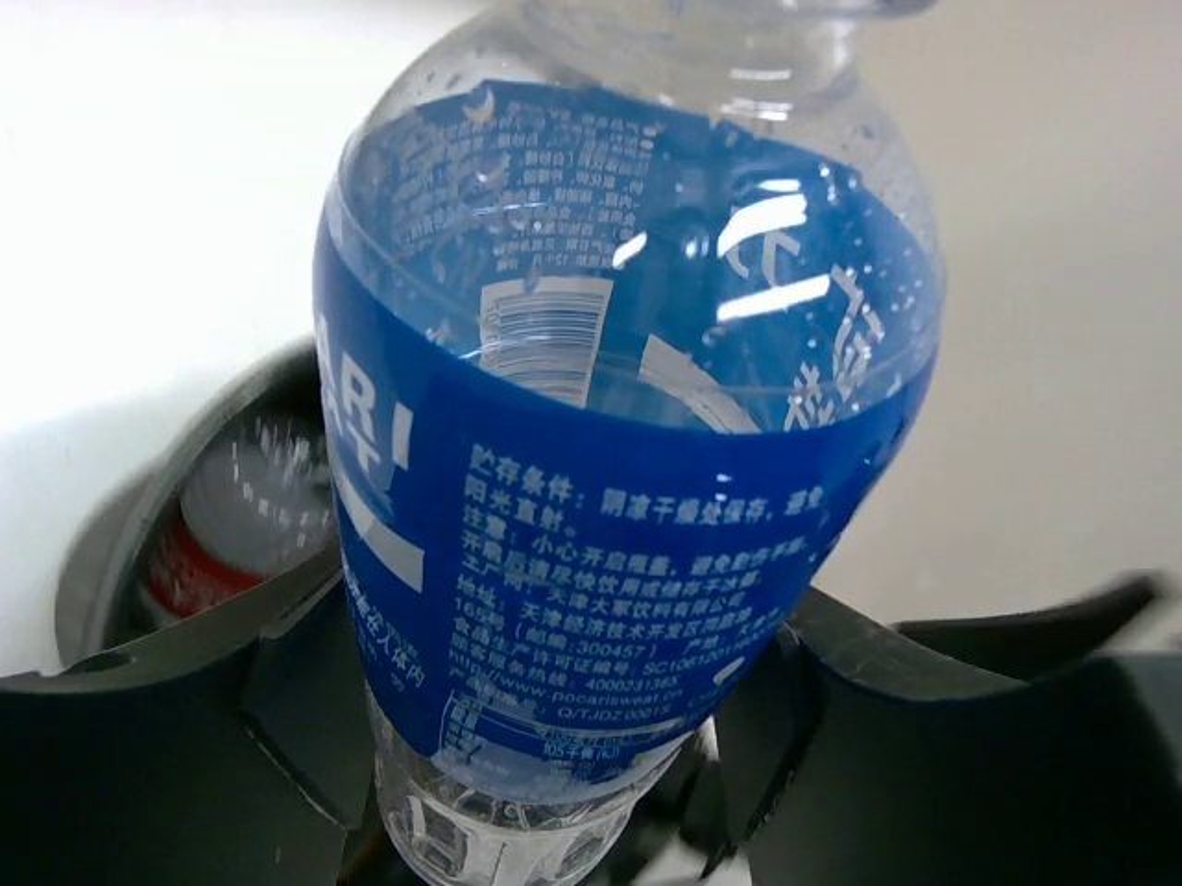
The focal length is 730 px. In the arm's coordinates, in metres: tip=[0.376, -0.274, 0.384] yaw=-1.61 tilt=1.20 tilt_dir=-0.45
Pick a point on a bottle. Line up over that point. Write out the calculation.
Bottle: at (255, 497)
Going straight down, the gripper lands at: (231, 540)
Offset right in the image ≈ 0.005 m
Offset up in the image ≈ 0.016 m
Image right, in the arm's axes = (cos(yaw), sin(yaw)) = (cos(-1.61), sin(-1.61)) = (-0.039, -0.999)
Image up, in the arm's axes = (-sin(yaw), cos(yaw)) = (0.999, -0.039)
Move = offset right × image right + offset up × image up = 0.005 × (-0.039, -0.999) + 0.016 × (0.999, -0.039) = (0.016, -0.006) m
New position = tip + move = (0.376, -0.274) + (0.016, -0.006) = (0.392, -0.280) m
Length of the move = √(0.016² + (-0.006)²) = 0.017 m
Lined up before the move (within 0.02 m)? 0.017 < 0.02, so yes
